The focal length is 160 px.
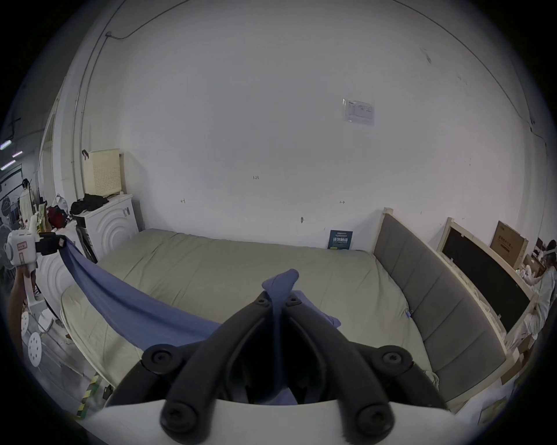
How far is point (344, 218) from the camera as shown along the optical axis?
3.732 ft

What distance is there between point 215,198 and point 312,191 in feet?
2.35

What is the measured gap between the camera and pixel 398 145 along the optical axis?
88.2cm

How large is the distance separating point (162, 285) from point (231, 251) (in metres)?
0.51

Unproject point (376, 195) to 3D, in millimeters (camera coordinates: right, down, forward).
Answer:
(707, -195, 1044)

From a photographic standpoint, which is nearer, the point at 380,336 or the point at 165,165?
the point at 380,336

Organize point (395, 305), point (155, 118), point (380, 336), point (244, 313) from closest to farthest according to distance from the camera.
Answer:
1. point (244, 313)
2. point (380, 336)
3. point (395, 305)
4. point (155, 118)

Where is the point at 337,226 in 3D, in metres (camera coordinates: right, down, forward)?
(0.433, 0.030, 1.166)

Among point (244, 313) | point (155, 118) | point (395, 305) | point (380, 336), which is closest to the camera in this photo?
point (244, 313)

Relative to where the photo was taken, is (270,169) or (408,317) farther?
(270,169)

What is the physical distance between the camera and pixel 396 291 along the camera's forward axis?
665 millimetres

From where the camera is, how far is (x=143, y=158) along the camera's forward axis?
1.12 meters

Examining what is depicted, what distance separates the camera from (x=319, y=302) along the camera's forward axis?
687 millimetres

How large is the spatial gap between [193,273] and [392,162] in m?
1.47

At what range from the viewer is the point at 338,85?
2.621 feet

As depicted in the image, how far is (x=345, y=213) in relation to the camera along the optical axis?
3.682ft

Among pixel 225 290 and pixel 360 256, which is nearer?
pixel 225 290

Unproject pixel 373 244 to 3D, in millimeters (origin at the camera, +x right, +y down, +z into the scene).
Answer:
(758, 179, 1174)

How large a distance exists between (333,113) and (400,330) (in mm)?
1256

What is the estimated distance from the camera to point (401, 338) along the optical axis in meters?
0.43

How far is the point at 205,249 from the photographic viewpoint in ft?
3.48

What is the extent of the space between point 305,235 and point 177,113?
1417 mm

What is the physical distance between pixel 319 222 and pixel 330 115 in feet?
2.48
